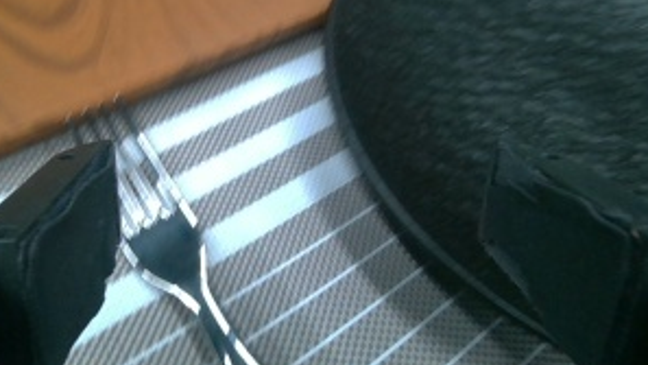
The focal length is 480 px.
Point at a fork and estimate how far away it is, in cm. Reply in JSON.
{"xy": [162, 243], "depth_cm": 15.0}
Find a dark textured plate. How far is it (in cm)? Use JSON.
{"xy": [524, 31], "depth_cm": 20.6}
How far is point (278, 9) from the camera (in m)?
0.212
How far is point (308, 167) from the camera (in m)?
0.172
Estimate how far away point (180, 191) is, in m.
0.162
